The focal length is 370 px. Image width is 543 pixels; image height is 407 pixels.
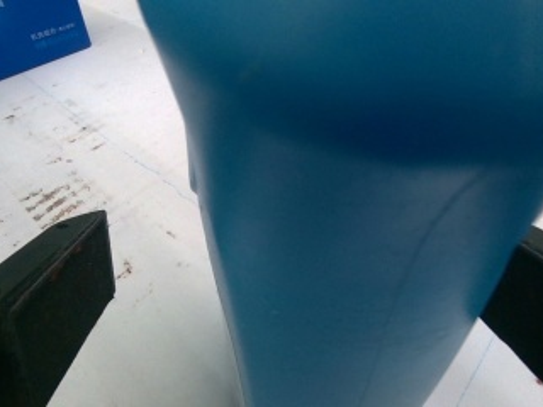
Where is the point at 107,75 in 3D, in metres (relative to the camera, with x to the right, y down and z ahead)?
(-0.164, -0.128, 0.358)

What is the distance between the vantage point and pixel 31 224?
219 mm

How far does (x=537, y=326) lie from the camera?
75 mm

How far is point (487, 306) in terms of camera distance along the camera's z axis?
84mm

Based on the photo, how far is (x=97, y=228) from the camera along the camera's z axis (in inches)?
3.16

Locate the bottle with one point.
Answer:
(363, 211)

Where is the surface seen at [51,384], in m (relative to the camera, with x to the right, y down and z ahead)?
(-0.040, 0.033, 0.065)

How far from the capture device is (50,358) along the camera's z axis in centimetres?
6.4

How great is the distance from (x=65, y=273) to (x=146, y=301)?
0.12 metres

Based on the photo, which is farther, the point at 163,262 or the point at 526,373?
the point at 163,262

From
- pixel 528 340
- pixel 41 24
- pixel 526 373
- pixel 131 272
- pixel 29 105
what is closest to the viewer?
pixel 528 340

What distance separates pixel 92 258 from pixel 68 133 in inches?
9.98

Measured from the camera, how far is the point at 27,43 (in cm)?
35.4

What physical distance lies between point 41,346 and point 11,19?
0.40 m

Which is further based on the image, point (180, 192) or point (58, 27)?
point (58, 27)

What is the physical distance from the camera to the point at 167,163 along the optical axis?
0.854ft

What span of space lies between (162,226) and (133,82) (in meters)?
0.19

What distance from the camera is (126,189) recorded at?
24.1cm
